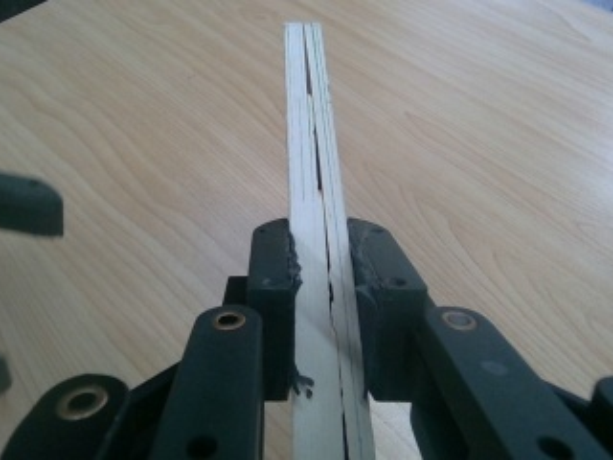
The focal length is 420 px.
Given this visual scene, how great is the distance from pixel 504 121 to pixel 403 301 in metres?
0.259

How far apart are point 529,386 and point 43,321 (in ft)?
0.757

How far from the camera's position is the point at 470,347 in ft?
0.220

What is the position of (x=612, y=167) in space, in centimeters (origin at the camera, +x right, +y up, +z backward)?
(19.2, 3.9, -27.2)

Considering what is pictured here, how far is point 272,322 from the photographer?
7.9cm

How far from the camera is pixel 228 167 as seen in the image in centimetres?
26.7

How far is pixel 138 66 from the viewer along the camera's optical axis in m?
0.318

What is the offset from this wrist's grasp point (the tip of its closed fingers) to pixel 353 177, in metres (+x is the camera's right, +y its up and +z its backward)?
(0.027, 0.042, -0.151)

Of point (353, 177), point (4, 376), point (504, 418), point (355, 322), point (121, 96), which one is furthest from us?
point (121, 96)

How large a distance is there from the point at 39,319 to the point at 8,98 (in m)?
0.188

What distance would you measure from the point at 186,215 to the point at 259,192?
0.152ft

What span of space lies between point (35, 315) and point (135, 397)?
19.5 cm

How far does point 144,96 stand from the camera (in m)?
0.299

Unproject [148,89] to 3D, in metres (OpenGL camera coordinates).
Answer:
(-0.119, 0.106, -0.304)

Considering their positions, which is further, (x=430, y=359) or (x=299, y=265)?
(x=299, y=265)

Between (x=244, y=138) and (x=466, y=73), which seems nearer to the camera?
(x=244, y=138)

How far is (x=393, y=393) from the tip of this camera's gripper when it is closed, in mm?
42

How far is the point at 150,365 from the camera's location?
0.661 feet

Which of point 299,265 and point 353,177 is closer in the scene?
point 299,265

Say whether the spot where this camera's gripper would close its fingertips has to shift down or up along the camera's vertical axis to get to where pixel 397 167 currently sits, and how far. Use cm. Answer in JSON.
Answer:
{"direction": "up", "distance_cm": 4.8}

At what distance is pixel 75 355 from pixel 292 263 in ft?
0.556

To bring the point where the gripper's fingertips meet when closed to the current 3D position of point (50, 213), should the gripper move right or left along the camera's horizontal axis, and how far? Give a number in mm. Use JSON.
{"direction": "left", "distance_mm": 97}

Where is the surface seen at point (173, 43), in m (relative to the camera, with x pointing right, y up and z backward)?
(-0.109, 0.152, -0.332)

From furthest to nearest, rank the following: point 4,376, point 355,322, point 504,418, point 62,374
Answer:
point 62,374 → point 4,376 → point 355,322 → point 504,418

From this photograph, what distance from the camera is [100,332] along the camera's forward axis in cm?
21.0

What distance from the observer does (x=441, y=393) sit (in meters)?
0.068

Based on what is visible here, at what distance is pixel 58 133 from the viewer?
28.1 centimetres
